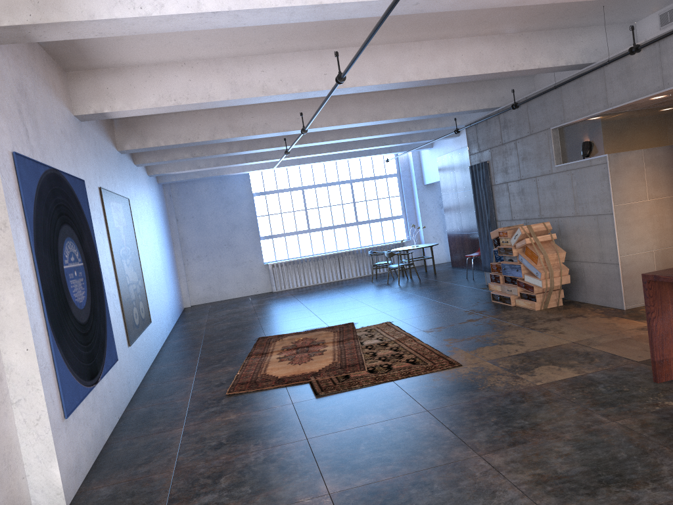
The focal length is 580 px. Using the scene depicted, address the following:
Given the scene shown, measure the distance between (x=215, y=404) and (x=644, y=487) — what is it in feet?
14.7

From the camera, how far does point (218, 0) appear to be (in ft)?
14.1

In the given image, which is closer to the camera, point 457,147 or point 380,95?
point 380,95

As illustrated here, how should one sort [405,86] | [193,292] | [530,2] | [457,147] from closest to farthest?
[530,2] → [405,86] → [457,147] → [193,292]

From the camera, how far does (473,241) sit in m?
15.0

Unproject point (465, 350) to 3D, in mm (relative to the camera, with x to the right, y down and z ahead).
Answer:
(1279, 1047, 7127)

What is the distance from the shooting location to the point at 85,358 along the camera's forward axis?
17.9 ft

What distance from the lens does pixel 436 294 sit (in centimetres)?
1205

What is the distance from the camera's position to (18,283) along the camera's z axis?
418cm

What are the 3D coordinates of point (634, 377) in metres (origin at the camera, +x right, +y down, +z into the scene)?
(2.48, 1.02, 5.27)

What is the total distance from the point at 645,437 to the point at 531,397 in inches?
48.1

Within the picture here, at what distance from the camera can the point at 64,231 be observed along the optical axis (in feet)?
18.0

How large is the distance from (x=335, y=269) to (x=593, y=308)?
33.5 ft

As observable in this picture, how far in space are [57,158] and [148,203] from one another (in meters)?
6.96

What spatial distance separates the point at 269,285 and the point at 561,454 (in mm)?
14164

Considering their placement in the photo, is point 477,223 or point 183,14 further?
point 477,223

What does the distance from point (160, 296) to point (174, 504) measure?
8.25m

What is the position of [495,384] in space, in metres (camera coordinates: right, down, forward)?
(1.31, 1.16, 5.68)

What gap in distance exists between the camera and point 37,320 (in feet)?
14.4

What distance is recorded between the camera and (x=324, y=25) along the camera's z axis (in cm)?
647

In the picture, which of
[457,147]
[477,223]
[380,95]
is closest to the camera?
[380,95]

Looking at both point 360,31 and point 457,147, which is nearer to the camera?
point 360,31

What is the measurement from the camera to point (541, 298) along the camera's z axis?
8.85 m
